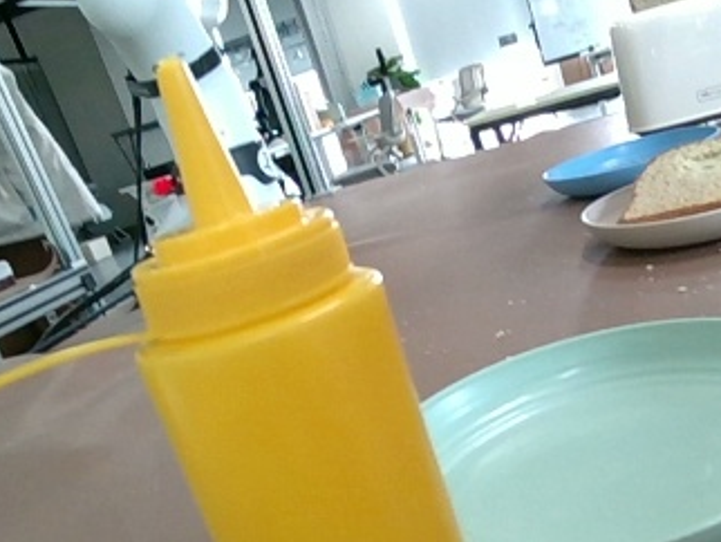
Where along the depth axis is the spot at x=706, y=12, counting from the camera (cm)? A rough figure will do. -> 107
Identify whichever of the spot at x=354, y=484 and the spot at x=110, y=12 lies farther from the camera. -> spot at x=110, y=12
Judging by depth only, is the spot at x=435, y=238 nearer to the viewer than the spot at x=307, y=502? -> No.
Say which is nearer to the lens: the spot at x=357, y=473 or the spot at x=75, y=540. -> spot at x=357, y=473
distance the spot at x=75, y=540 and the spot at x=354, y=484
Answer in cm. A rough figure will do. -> 35
